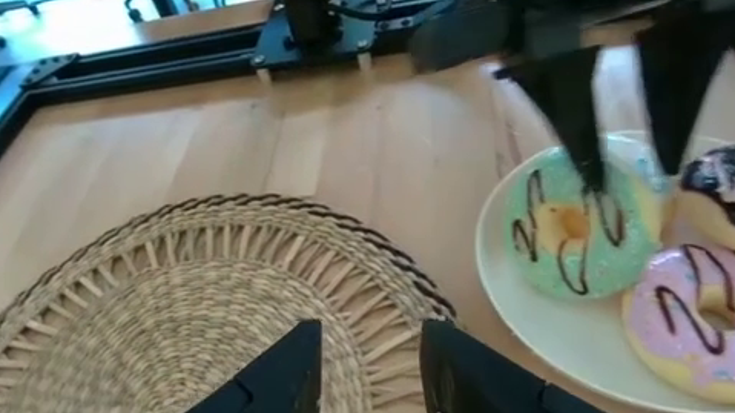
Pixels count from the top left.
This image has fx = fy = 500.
pointing at the pink donut at <734, 363>: required horizontal and vertical move
Answer in a sentence.

Move 19.7 cm to the right and 7.8 cm down to align with the pink donut at <734, 363>.

How far do the fingertips need to slide left or right to match up with the beige plate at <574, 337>? Tell me briefly.

Looks like 13.7 cm to the right.

Robot, how far forward along the tool axis is the pink donut at <734, 363> from your fingertips? Tell me briefly.

11.6 cm.

